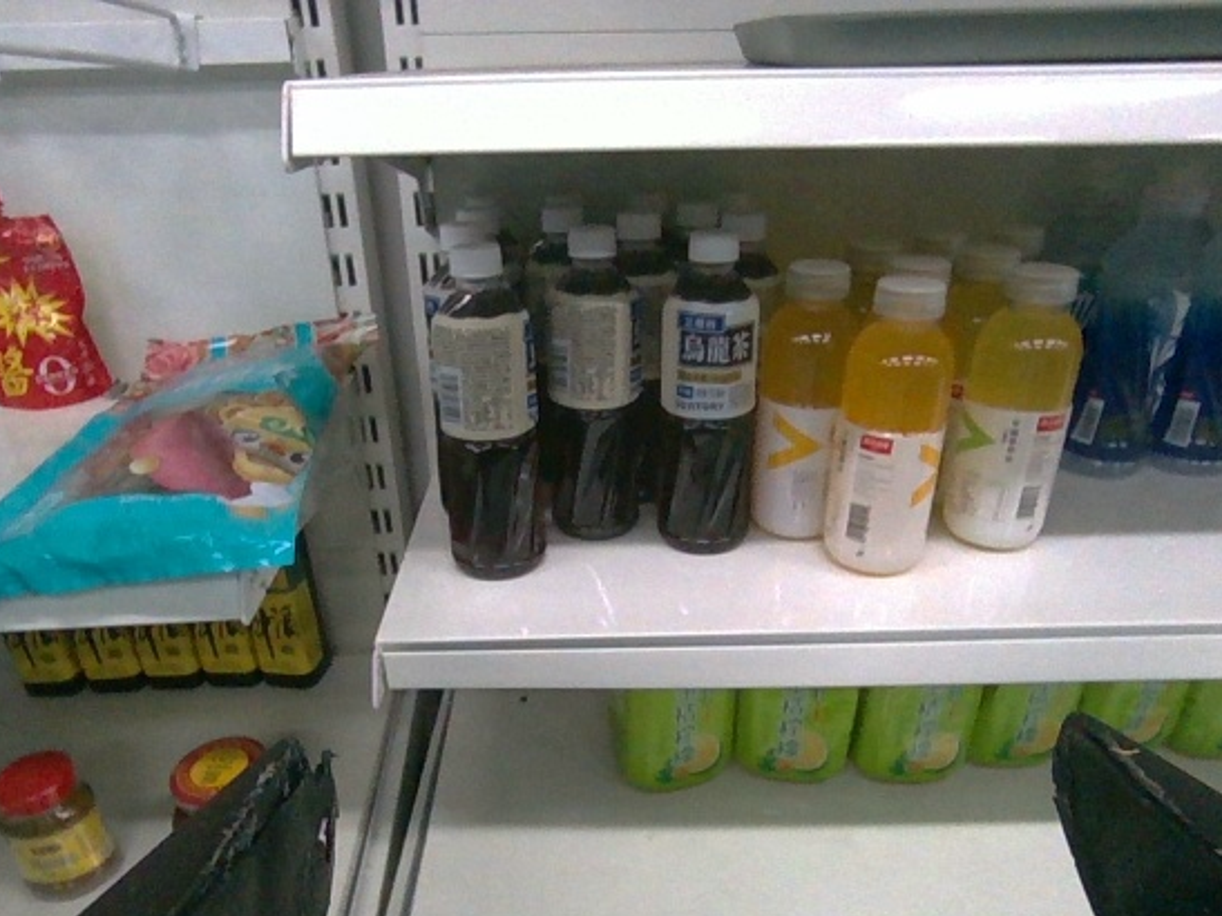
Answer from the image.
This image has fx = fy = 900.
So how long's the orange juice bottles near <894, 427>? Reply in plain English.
close to 7.4 inches
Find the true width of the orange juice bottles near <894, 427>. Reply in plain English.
roughly 2.5 inches
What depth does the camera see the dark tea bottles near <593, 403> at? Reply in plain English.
Its depth is about 23.6 inches.
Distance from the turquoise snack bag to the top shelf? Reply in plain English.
My estimate is 15.6 inches.
